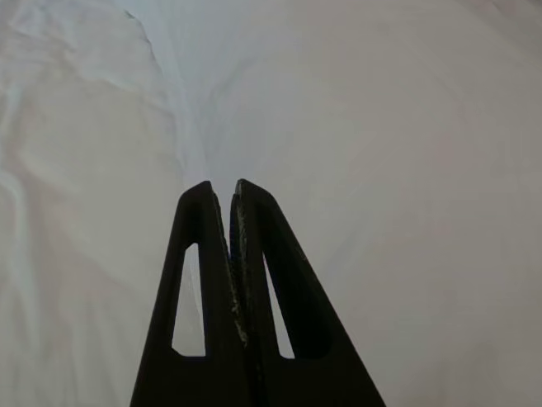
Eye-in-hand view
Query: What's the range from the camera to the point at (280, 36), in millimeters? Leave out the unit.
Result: 424
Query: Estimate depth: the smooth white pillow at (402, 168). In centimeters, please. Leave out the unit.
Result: 29.6
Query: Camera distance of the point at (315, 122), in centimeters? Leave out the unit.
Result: 34.6
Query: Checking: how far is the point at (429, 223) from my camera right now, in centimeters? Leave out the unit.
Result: 27.0
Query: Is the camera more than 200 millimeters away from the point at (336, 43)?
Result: yes
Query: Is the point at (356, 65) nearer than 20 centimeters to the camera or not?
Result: no
